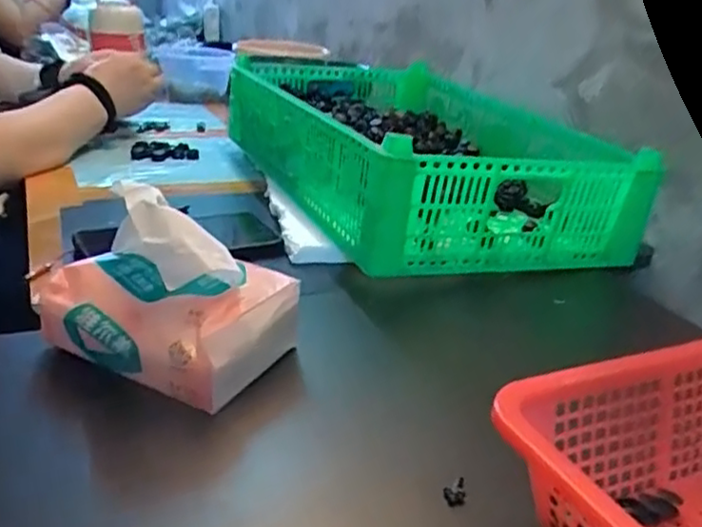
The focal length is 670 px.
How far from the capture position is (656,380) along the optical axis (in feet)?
1.099

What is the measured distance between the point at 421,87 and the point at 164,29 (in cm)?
129.5

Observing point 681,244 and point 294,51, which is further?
point 294,51

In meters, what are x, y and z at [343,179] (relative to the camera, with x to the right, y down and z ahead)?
(-0.006, -0.075, 0.592)

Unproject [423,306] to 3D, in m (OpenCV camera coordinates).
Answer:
(0.061, 0.036, 0.562)

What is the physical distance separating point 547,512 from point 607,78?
58.3cm

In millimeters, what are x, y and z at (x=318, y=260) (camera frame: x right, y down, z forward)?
(-29, -3, 581)

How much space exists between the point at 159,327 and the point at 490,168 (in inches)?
11.51

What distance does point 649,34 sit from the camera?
687mm

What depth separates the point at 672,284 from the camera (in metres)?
0.669

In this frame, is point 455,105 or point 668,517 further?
point 455,105

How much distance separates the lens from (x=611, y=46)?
0.725m

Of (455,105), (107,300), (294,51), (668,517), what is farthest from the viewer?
(294,51)

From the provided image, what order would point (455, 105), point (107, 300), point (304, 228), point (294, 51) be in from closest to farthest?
point (107, 300) < point (304, 228) < point (455, 105) < point (294, 51)

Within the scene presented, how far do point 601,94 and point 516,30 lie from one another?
8.06 inches

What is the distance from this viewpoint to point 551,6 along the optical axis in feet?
2.745

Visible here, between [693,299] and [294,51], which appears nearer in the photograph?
[693,299]

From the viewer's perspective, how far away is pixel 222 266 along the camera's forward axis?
0.386 m

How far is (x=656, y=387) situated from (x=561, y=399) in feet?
0.201

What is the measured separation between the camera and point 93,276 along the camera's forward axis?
0.419 meters

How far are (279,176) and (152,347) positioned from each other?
417mm

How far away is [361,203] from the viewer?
0.560 meters

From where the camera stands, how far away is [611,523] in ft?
0.810
